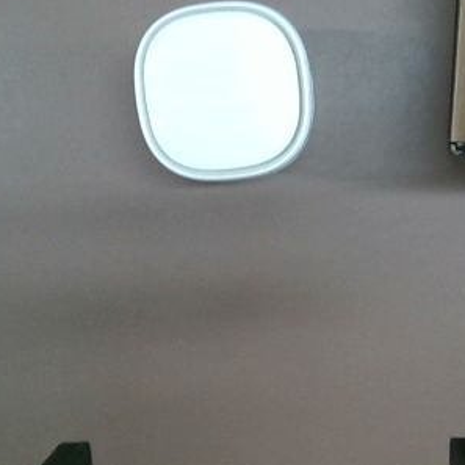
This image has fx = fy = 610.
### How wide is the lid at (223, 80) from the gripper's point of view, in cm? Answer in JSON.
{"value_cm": 13.1}

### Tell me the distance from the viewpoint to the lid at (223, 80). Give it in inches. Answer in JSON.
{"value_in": 17.6}

